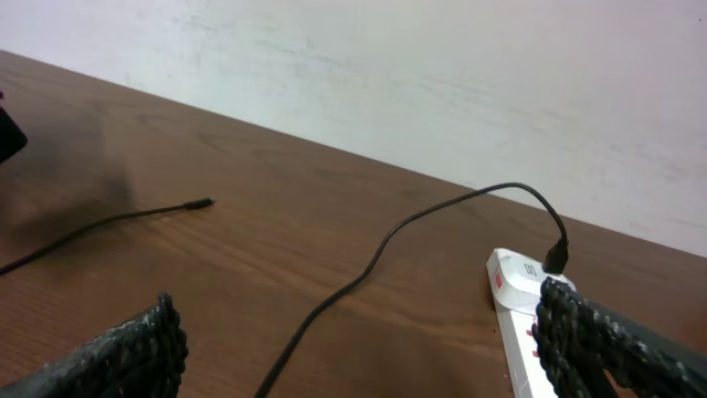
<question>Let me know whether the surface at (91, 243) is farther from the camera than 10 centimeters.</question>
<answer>yes</answer>
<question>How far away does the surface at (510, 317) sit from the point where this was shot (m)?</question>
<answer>Close to 0.326 meters.</answer>
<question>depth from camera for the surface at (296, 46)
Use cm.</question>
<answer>Depth: 56.7 centimeters.</answer>
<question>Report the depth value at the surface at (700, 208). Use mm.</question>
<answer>Looks like 552 millimeters.</answer>
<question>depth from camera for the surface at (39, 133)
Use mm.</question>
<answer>464 millimeters from the camera.</answer>
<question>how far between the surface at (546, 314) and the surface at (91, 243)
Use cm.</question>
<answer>That's roughly 36.8 centimeters.</answer>
